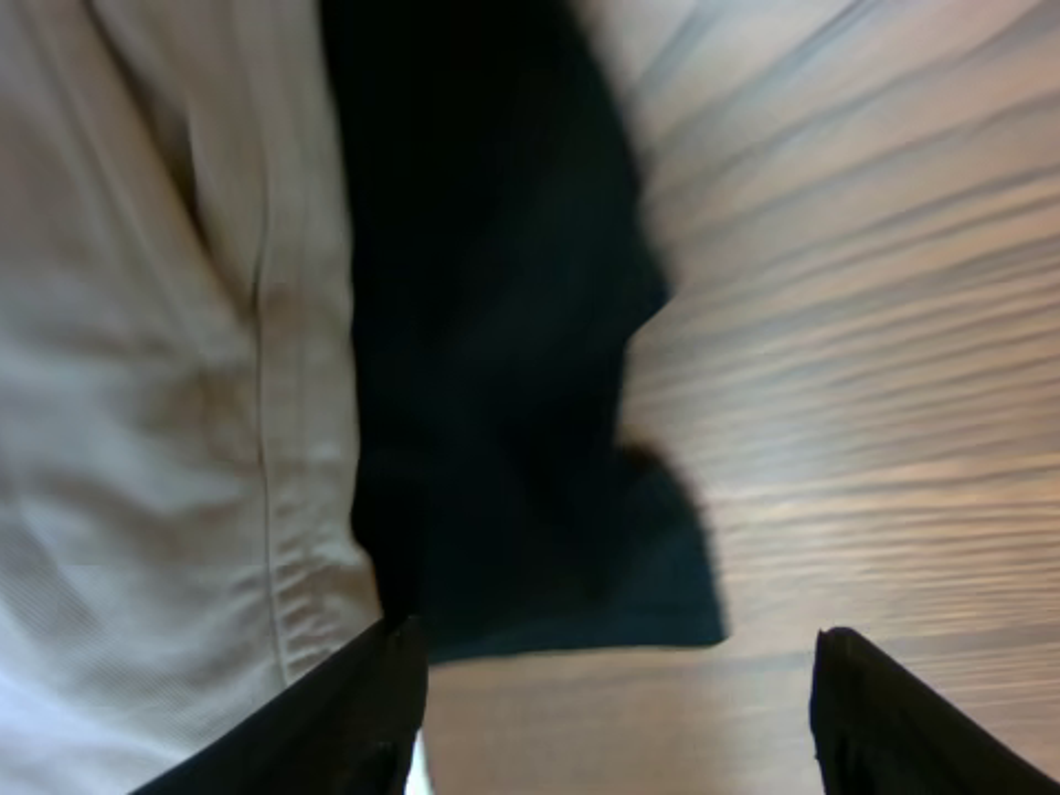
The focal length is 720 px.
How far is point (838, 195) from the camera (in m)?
0.162
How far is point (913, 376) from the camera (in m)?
0.187
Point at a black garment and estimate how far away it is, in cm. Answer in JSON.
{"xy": [526, 528], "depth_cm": 20.4}
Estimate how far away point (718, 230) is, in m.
0.165
